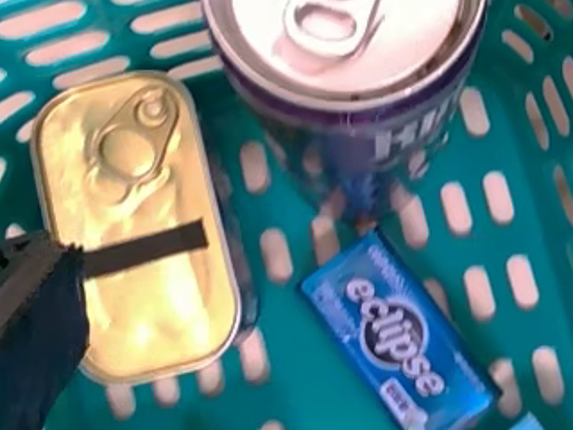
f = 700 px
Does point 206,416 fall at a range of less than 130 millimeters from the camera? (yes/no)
no
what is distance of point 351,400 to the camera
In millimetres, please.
267 millimeters
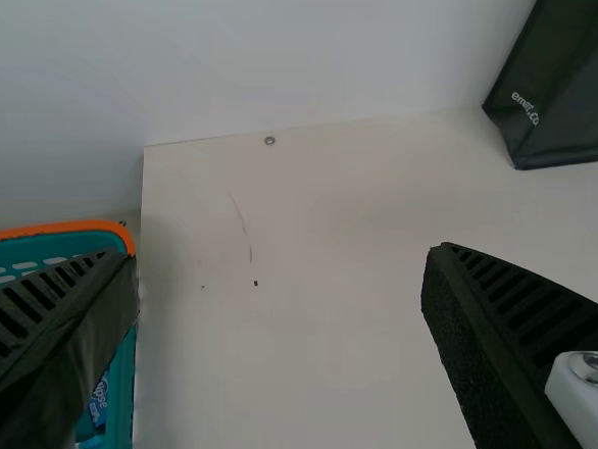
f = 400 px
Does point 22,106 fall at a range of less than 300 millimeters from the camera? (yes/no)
no
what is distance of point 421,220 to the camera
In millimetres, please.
478 millimeters
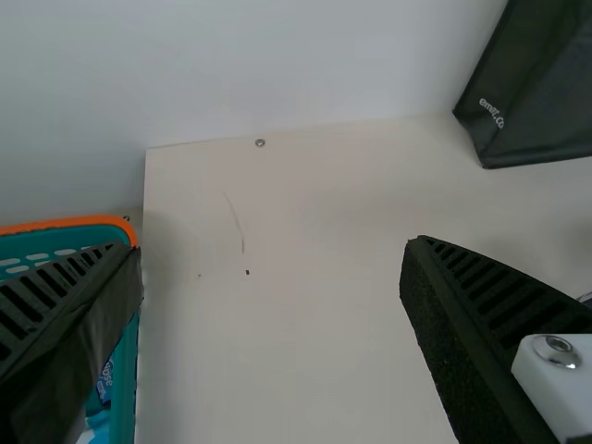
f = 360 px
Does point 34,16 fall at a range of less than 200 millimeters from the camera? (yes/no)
no
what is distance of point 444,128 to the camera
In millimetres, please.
562 millimeters
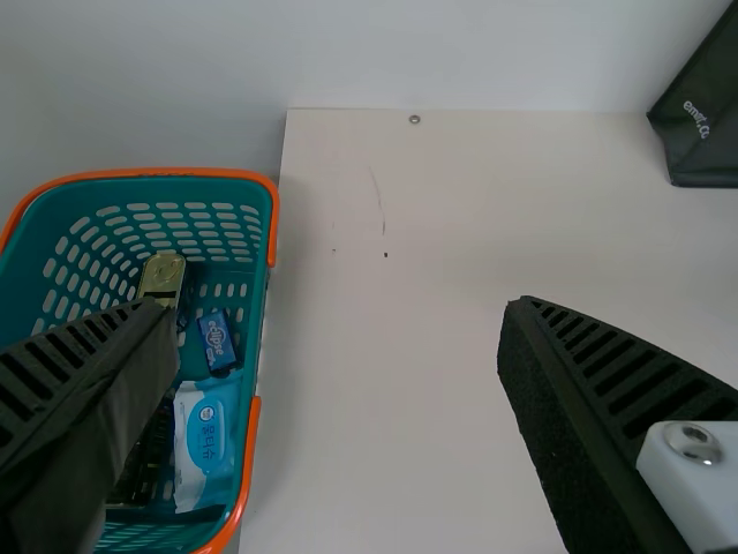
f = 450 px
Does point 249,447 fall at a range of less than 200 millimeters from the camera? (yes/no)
no
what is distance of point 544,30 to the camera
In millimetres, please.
497 millimeters
